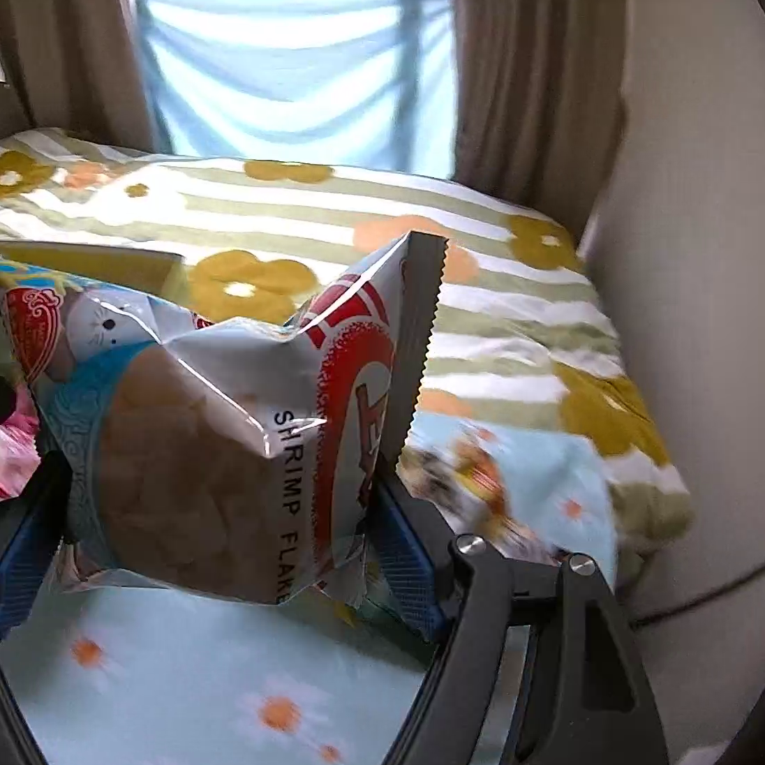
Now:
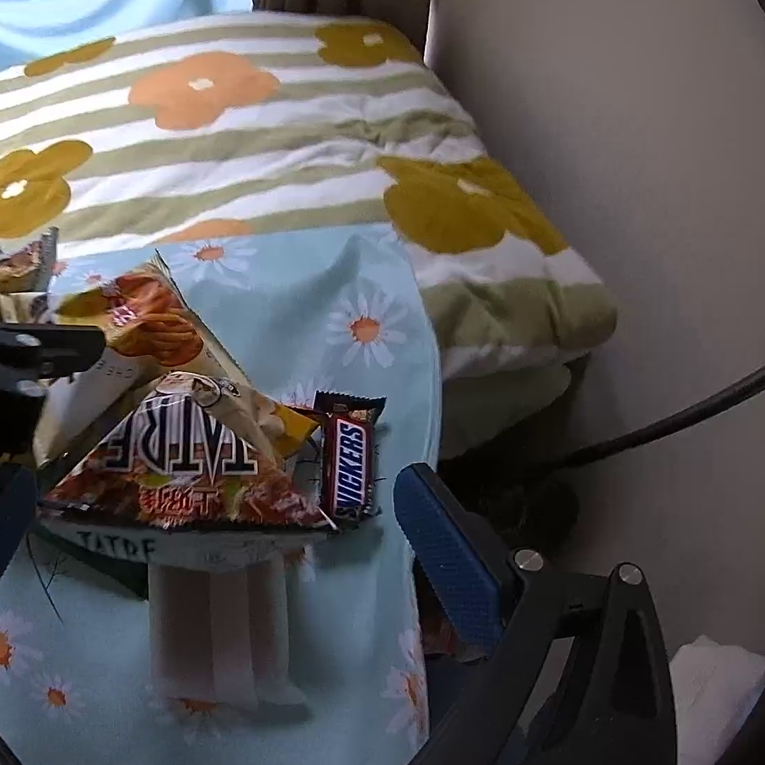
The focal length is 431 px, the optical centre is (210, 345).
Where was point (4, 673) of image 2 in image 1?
[281, 734]
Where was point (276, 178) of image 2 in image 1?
[477, 362]
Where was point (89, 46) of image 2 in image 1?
[307, 167]
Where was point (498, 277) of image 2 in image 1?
[623, 480]
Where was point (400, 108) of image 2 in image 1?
[569, 318]
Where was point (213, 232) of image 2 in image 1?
[444, 405]
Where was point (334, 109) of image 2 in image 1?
[520, 307]
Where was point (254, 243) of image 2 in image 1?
[510, 433]
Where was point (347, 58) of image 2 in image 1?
[530, 255]
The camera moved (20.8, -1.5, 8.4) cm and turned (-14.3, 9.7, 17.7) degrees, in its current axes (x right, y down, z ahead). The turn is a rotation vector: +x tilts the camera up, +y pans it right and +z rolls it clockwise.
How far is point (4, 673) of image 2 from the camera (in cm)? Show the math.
In image 1: (281, 734)
Lens distortion: too large to triangulate
Depth by eye ≈ 18.6 cm
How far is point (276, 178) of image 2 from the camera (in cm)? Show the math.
In image 1: (477, 362)
Lens distortion: too large to triangulate
Depth by eye ≈ 56.8 cm
